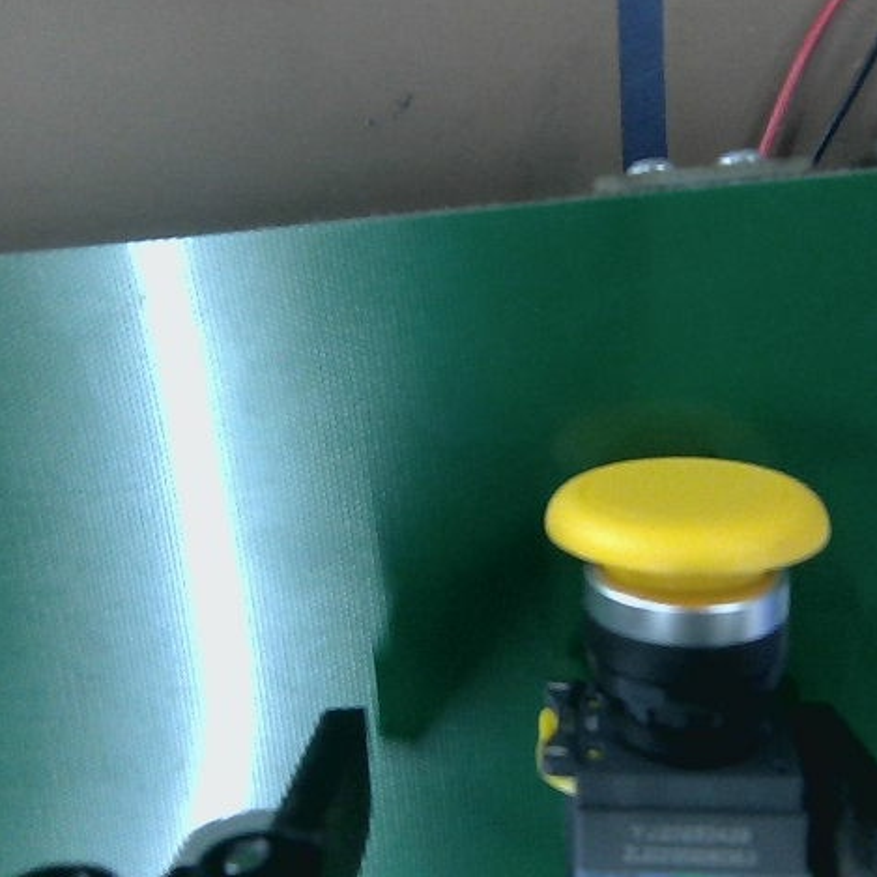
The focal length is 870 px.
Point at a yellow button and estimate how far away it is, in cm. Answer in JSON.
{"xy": [677, 530], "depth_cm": 12.4}
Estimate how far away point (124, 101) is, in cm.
20.9
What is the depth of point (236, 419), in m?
0.15
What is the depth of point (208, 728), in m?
0.16
